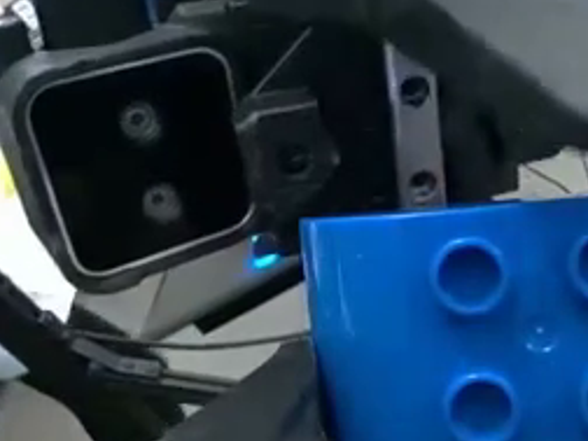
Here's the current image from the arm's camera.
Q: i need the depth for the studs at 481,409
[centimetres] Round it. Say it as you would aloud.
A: Nine centimetres
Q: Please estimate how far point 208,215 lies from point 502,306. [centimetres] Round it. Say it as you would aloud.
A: Nine centimetres
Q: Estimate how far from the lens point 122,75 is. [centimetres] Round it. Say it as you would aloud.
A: Sixteen centimetres
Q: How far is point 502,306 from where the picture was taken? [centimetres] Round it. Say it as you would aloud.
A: Nine centimetres
